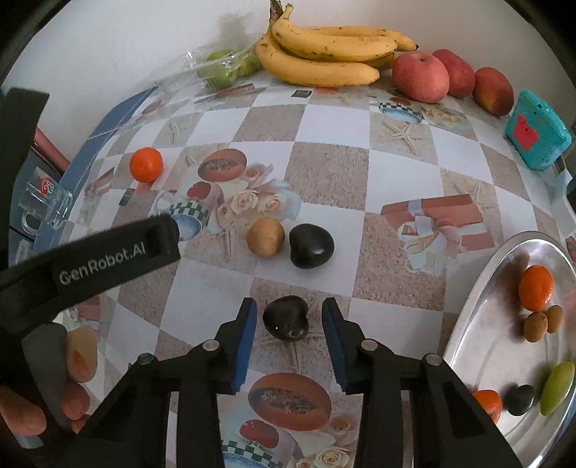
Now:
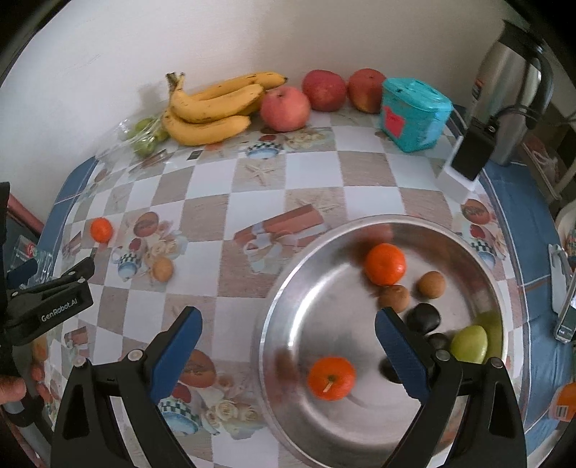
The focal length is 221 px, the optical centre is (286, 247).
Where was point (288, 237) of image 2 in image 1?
[451, 230]
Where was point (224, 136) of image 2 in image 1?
[346, 82]
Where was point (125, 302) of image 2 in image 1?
[171, 277]
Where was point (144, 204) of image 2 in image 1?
[220, 138]
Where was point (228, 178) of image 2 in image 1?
[361, 130]
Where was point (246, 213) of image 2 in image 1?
[397, 182]
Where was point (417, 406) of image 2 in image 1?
[509, 437]
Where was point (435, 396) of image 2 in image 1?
on the gripper
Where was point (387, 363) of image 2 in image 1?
[509, 393]
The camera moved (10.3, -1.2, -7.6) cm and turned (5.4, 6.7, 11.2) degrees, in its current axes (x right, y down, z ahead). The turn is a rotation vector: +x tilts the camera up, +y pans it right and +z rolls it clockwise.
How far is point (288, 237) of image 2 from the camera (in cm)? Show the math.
In image 1: (451, 230)
Lens distortion: too large to triangulate
Estimated depth ≈ 22.4 cm
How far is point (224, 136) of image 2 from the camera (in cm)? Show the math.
In image 1: (346, 82)
Lens distortion: too large to triangulate
Estimated depth ≈ 29.7 cm
